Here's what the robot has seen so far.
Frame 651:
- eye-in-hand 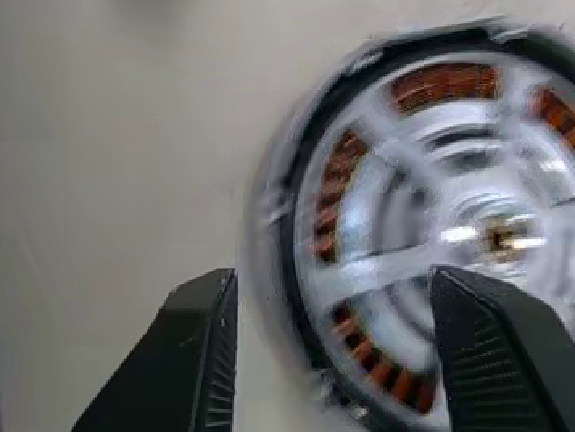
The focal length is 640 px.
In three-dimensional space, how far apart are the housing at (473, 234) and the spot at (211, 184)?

5.7 cm.

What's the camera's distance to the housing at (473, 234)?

12.7 cm.

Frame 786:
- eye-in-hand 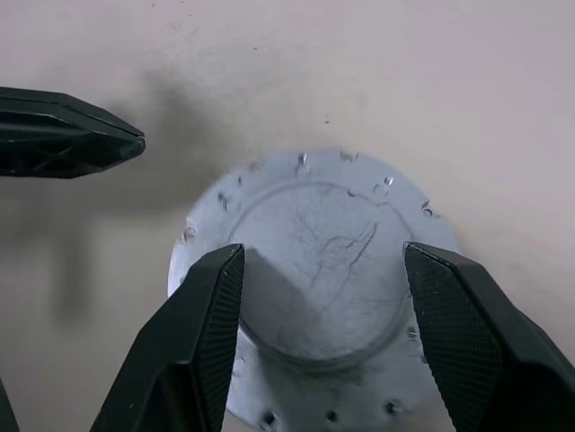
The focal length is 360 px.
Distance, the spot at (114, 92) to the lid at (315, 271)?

18.4 cm.

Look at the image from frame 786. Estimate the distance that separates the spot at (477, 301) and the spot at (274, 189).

6.7 cm.

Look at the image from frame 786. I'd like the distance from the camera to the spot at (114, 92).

21.5 cm.

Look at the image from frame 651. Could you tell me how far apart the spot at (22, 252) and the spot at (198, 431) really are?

8.8 cm.

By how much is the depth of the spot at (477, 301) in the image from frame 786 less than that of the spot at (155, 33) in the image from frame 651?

7.5 cm.

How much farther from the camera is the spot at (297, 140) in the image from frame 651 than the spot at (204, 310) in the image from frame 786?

7.9 cm.

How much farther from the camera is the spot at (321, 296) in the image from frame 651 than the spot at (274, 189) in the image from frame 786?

2.2 cm.

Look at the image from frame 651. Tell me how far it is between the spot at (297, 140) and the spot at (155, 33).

4.0 cm.

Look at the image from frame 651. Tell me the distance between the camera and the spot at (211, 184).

14.3 cm.

